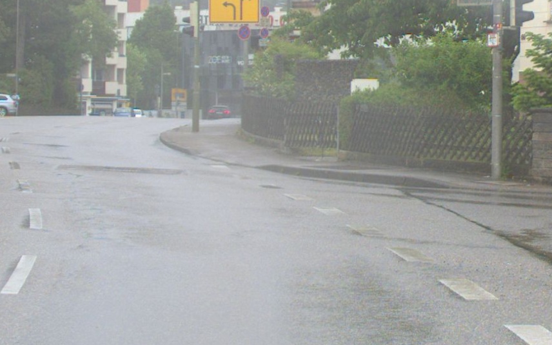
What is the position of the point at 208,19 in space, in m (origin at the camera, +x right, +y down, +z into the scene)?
(-1.58, -3.57, 52.11)

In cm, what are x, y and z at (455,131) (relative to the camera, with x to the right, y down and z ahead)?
(281, -63, 3445)

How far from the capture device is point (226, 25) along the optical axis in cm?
6367

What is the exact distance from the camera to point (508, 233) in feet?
71.2

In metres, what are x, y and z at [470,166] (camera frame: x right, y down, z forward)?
(2.99, -0.09, 33.95)

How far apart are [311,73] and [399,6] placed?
495 inches

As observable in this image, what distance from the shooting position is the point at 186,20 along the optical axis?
63625 mm

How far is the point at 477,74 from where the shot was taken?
37473 mm

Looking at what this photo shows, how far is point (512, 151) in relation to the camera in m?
33.0

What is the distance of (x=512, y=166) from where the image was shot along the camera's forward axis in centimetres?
3278

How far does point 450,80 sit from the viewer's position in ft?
123

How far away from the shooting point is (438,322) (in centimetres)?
1400

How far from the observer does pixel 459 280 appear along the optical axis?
1663cm
